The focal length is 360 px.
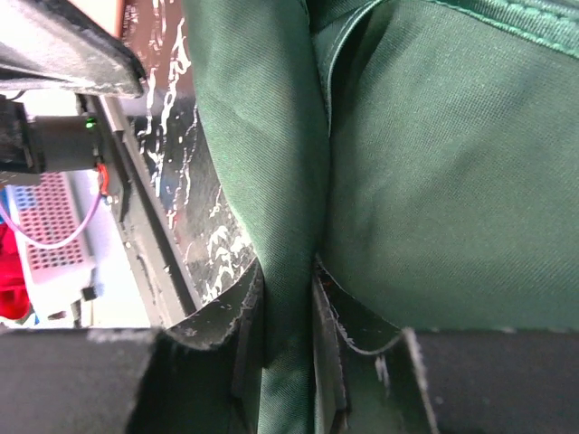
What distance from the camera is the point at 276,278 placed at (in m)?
0.12

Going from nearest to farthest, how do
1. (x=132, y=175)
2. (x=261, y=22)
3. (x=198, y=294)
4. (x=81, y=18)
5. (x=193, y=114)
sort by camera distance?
(x=81, y=18), (x=261, y=22), (x=193, y=114), (x=198, y=294), (x=132, y=175)

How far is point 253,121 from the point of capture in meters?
0.12

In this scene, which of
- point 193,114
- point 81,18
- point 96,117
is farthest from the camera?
point 96,117

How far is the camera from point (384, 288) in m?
0.12

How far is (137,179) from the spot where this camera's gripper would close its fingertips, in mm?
268

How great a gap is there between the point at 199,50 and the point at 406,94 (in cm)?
7.2

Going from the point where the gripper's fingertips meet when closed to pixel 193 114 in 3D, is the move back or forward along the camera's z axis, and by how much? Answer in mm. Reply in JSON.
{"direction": "forward", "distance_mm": 75}

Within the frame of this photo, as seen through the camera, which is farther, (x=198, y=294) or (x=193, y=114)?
(x=198, y=294)

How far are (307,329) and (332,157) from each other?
64 millimetres

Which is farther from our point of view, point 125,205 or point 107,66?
point 125,205

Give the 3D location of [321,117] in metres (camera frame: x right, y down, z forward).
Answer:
(0.010, -0.036, 0.123)

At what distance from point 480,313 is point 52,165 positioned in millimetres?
435

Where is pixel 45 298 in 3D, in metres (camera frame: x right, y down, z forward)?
(-0.470, 0.148, 0.665)

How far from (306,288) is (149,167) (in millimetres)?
243

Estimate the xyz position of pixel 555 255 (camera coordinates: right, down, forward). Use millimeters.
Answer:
(61, 8, 82)

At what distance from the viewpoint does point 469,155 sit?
93mm

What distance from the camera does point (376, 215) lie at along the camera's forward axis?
0.12m

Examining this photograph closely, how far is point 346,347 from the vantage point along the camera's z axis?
0.06 meters

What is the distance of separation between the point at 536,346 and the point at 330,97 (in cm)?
11.2

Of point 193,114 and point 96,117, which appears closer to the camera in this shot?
point 193,114

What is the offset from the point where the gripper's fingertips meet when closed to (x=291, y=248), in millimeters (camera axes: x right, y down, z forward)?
(1, -10, -29)

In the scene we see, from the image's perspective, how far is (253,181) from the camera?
0.390 feet

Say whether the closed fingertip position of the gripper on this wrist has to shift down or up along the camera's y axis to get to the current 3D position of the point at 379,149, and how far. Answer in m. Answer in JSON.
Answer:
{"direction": "up", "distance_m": 0.043}

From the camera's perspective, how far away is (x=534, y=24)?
0.254 ft

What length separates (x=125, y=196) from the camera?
1.231ft

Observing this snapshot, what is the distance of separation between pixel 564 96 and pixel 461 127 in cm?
2.2
